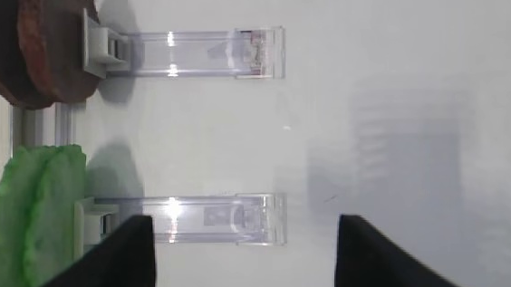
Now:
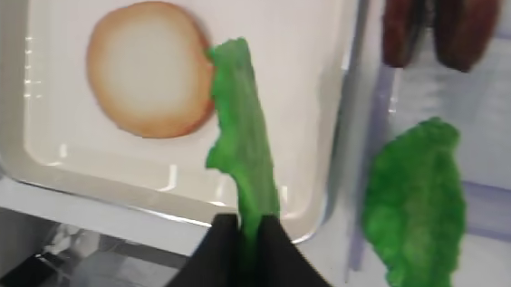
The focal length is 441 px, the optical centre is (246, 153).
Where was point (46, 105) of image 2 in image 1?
out of view
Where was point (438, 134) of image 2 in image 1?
[46, 154]
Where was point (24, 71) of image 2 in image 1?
out of view
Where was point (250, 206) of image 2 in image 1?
moved
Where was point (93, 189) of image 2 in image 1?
out of view
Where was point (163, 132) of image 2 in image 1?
out of view
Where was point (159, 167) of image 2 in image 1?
out of view
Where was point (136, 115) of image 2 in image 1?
out of view
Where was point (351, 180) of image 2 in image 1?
hidden
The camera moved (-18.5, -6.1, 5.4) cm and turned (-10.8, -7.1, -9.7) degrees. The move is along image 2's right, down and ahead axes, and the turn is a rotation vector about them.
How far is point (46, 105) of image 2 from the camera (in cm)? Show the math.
Match in image 1: out of view, so can't triangulate
Estimated depth ≈ 35.3 cm
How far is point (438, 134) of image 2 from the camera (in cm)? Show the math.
Match in image 1: (46, 154)
Lens distortion: small
With the camera's turn undone = (46, 154) rotated by (10.8, 7.1, 9.7) degrees = (114, 43)
Shift in x = 114 − 438 = -324 px
Pixels from centre = 114 − 246 = -132 px
Depth = (focal length × move right − pixels from centre × move ahead) / shift = (441 × (-18.5) − (-132) × 5.4) / (-324) = (-8158.5 − (-712.8)) / (-324) = -7445.7 / (-324) = 23.0 cm
